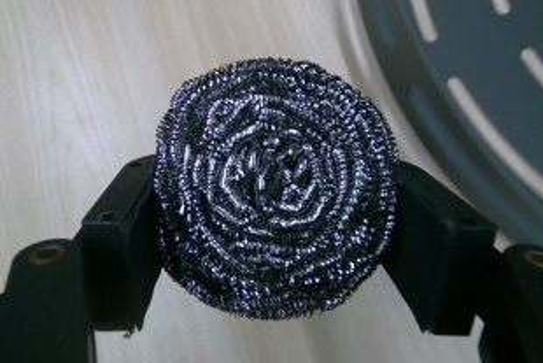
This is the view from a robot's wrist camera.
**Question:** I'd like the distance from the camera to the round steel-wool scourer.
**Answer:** Approximately 70 millimetres

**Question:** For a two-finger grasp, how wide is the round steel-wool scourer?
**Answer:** Approximately 46 millimetres

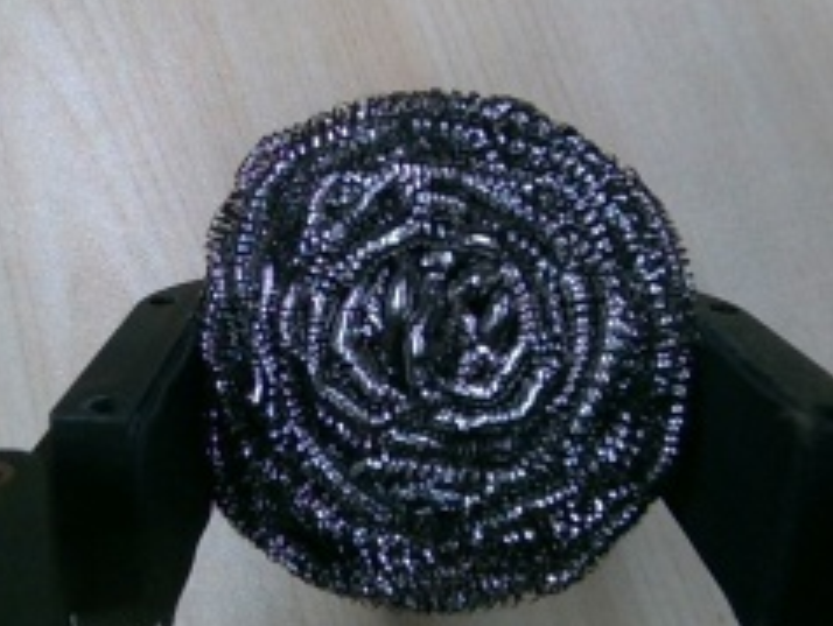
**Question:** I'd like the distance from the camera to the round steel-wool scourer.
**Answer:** Approximately 71 millimetres

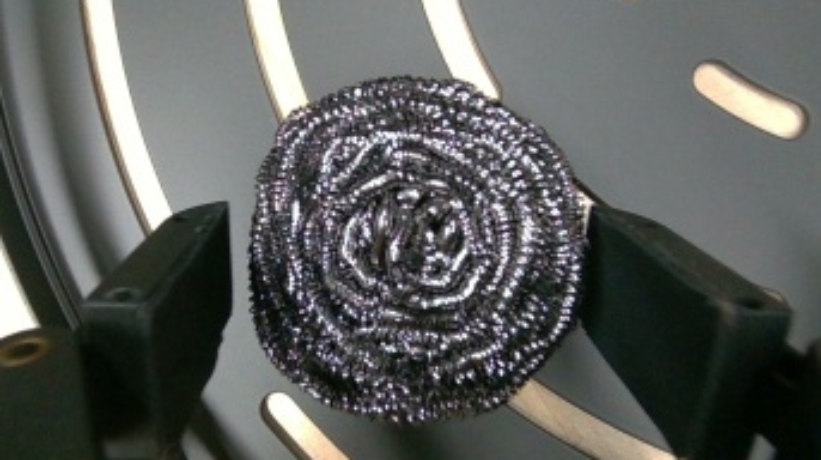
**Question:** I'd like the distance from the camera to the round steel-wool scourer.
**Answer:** Approximately 70 millimetres

